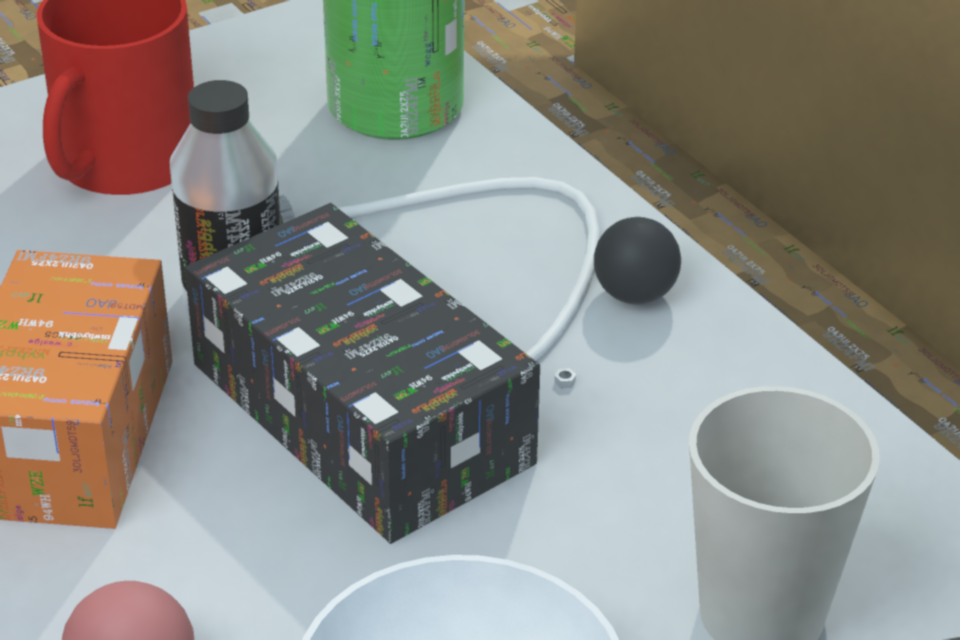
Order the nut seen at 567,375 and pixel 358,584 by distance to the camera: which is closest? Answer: pixel 358,584
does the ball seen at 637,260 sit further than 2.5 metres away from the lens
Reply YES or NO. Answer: NO
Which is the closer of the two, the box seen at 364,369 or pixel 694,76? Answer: the box seen at 364,369
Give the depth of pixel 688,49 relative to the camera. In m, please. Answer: about 2.386 metres
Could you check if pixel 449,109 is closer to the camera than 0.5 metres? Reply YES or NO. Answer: NO
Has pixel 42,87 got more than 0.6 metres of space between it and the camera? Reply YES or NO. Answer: YES
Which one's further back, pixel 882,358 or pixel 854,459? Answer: pixel 882,358
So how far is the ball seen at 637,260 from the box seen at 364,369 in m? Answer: about 0.186 metres
